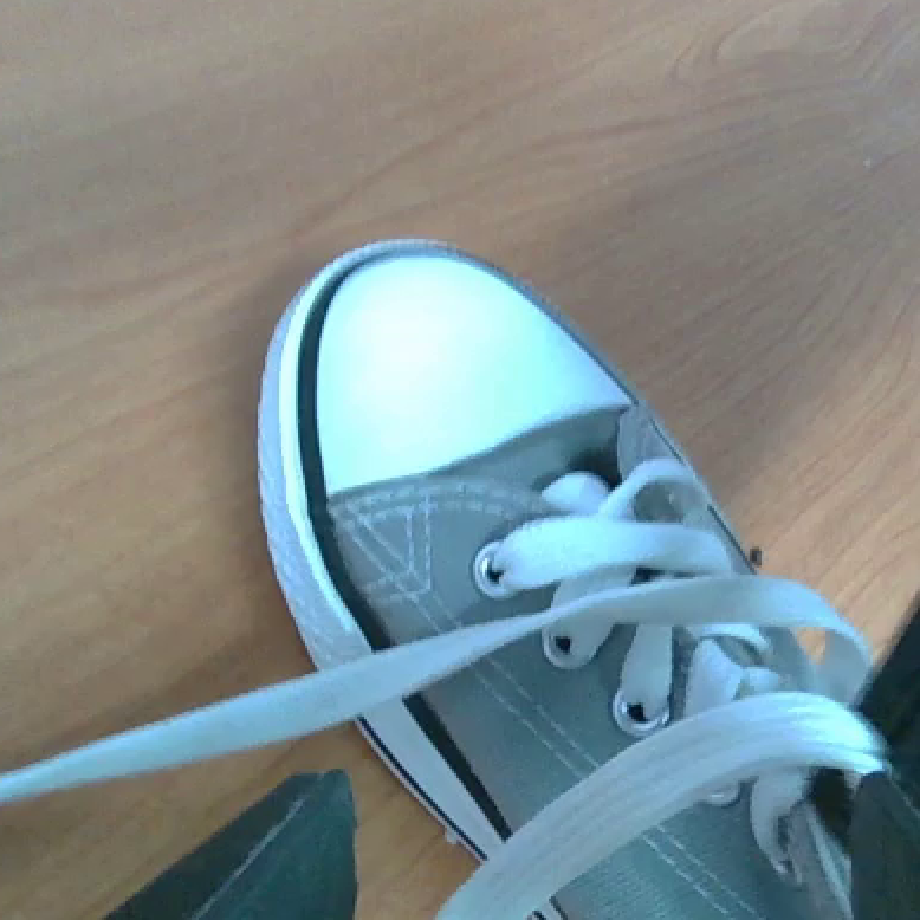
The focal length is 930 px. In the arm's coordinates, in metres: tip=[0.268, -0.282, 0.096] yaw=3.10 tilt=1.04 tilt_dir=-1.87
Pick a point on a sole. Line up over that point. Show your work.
Sole: pixel (320, 613)
Where the gripper would land: (563, 853)
Offset right in the image ~ -0.026 m
Offset up in the image ~ 0.047 m
Image right, in the arm's axes = (cos(yaw), sin(yaw)) = (cos(3.10), sin(3.10)) = (-0.999, 0.042)
Image up, in the arm's axes = (-sin(yaw), cos(yaw)) = (-0.042, -0.999)
Move = offset right * image right + offset up * image up = -0.026 * (-0.999, 0.042) + 0.047 * (-0.042, -0.999) = (0.024, -0.048) m
Goal = tip + move = (0.268, -0.282) + (0.024, -0.048) = (0.292, -0.330) m
Distance to move = sqrt(0.024**2 + (-0.048)**2) = 0.054 m
Lined up already (within 0.02 m)? 0.054 >= 0.02, so no
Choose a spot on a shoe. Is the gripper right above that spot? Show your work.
Shoe: pixel (462, 471)
Where the gripper would land: (563, 853)
Offset right in the image ~ -0.009 m
Offset up in the image ~ 0.068 m
Image right, in the arm's axes = (cos(yaw), sin(yaw)) = (cos(3.10), sin(3.10)) = (-0.999, 0.042)
Image up, in the arm's axes = (-sin(yaw), cos(yaw)) = (-0.042, -0.999)
Move = offset right * image right + offset up * image up = -0.009 * (-0.999, 0.042) + 0.068 * (-0.042, -0.999) = (0.006, -0.068) m
Goal = tip + move = (0.268, -0.282) + (0.006, -0.068) = (0.274, -0.350) m
Distance to move = sqrt(0.006**2 + (-0.068)**2) = 0.068 m
Lined up (within 0.02 m)? 0.068 >= 0.02, so no
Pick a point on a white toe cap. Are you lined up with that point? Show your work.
White toe cap: pixel (443, 363)
Where the gripper would land: (563, 853)
Offset right in the image ~ -0.014 m
Offset up in the image ~ 0.092 m
Image right, in the arm's axes = (cos(yaw), sin(yaw)) = (cos(3.10), sin(3.10)) = (-0.999, 0.042)
Image up, in the arm's axes = (-sin(yaw), cos(yaw)) = (-0.042, -0.999)
Move = offset right * image right + offset up * image up = -0.014 * (-0.999, 0.042) + 0.092 * (-0.042, -0.999) = (0.010, -0.092) m
Goal = tip + move = (0.268, -0.282) + (0.010, -0.092) = (0.278, -0.374) m
Distance to move = sqrt(0.010**2 + (-0.092)**2) = 0.093 m
Lined up (within 0.02 m)? 0.093 >= 0.02, so no
